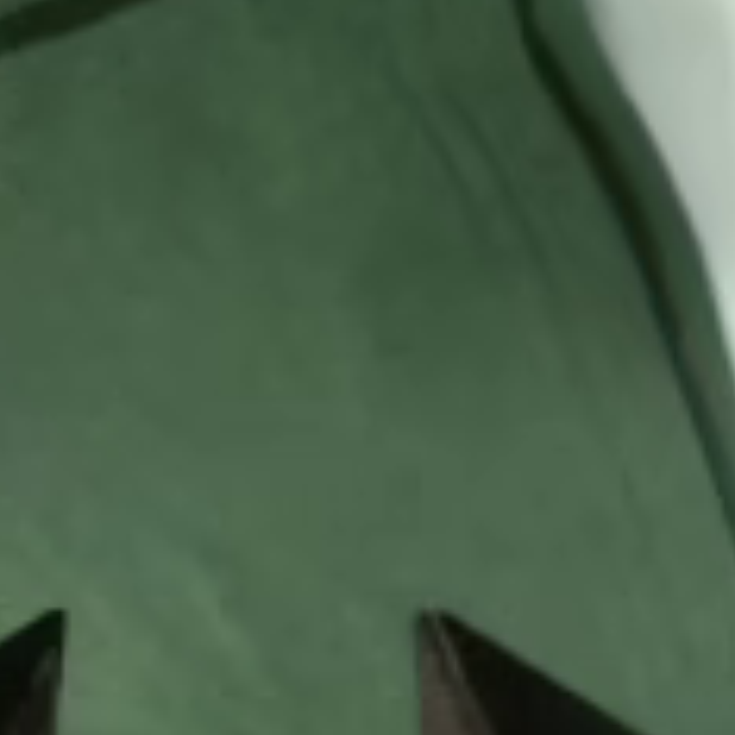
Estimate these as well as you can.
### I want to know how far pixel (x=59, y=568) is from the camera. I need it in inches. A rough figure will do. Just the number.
12

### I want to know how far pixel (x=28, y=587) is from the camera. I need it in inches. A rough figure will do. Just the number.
12

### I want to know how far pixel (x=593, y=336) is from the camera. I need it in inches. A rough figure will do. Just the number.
8

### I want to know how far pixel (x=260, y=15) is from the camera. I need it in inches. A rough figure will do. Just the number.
9

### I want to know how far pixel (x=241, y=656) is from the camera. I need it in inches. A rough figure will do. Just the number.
11

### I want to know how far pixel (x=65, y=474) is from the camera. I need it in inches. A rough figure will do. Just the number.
12

